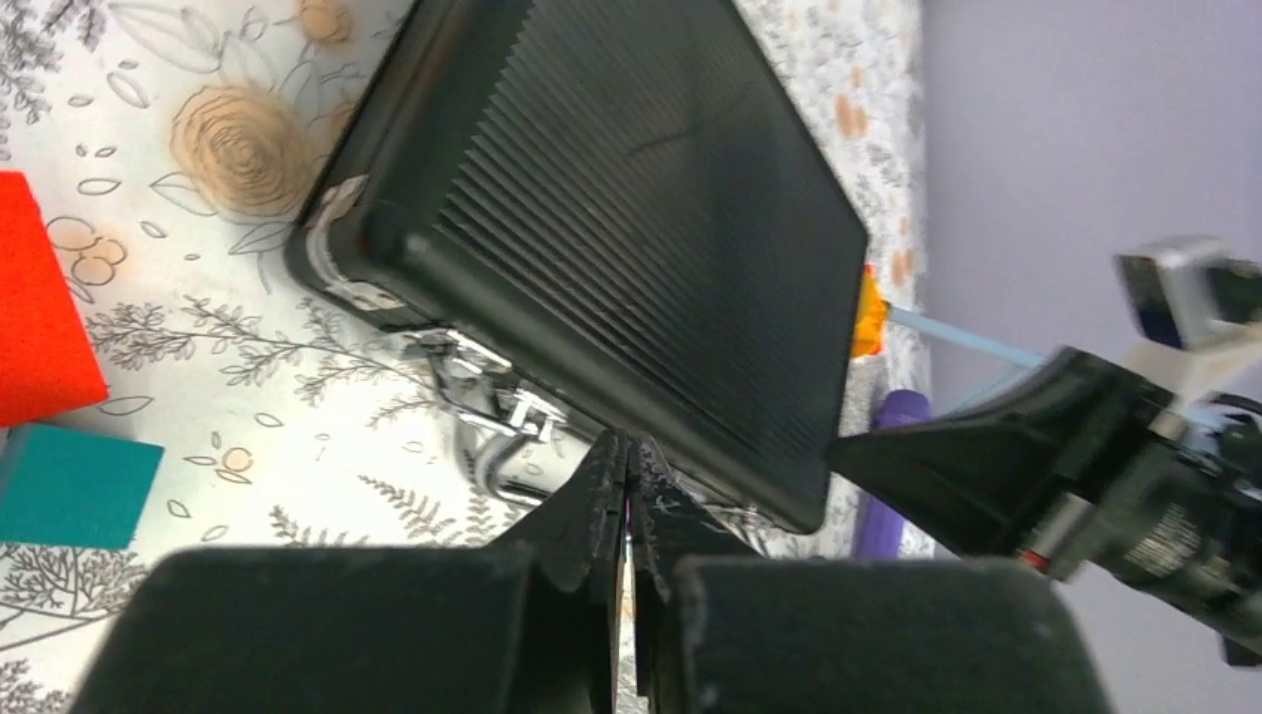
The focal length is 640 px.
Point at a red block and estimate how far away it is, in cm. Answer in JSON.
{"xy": [49, 371], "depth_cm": 14.5}
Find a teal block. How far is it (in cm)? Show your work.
Pixel: (76, 476)
Edge pixels: (72, 544), (83, 433)
Size in the image = √((83 - 72)² + (544 - 433)²) = 112 px
Physical size ≈ 2.5 cm
Distance from the camera = focal length × physical size / size in the image = 640 × 2.5 / 112 = 14.3 cm
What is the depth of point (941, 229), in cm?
76.0
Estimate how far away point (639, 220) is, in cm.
23.4
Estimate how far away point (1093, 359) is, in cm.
26.6
